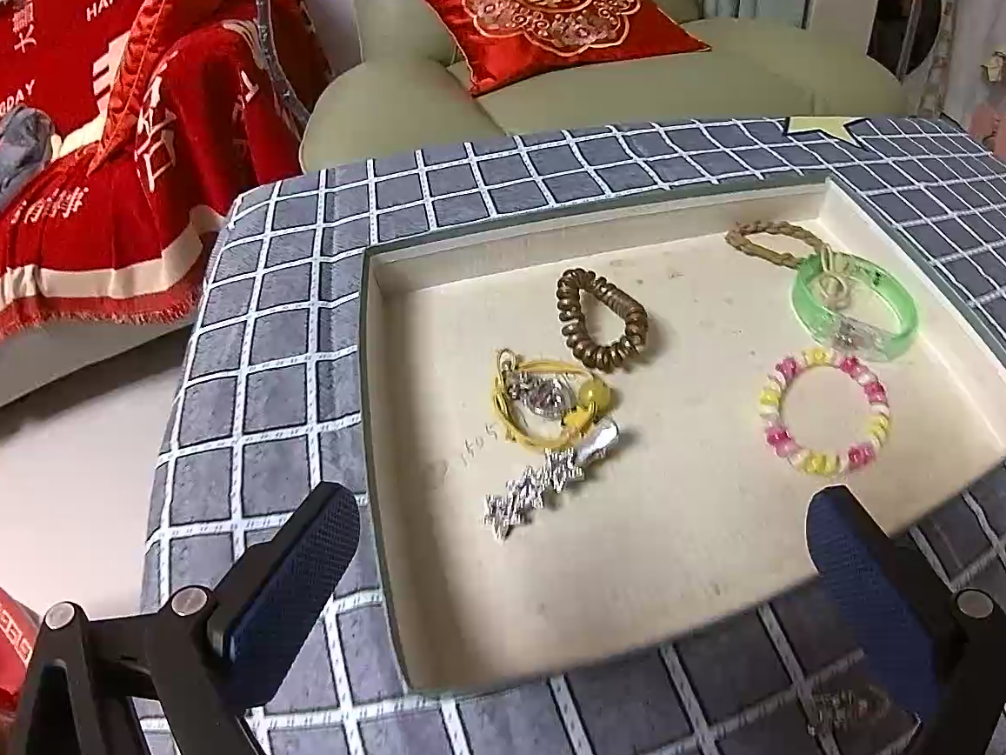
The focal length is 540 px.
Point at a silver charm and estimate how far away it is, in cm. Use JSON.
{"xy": [562, 466], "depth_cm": 20.1}
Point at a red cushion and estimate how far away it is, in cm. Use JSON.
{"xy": [538, 10], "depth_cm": 77.1}
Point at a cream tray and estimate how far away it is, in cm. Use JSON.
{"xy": [683, 529], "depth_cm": 19.0}
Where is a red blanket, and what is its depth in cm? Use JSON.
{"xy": [132, 230], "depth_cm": 61.5}
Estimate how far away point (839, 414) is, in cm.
22.4
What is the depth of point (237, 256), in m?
0.30
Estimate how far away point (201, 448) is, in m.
0.20
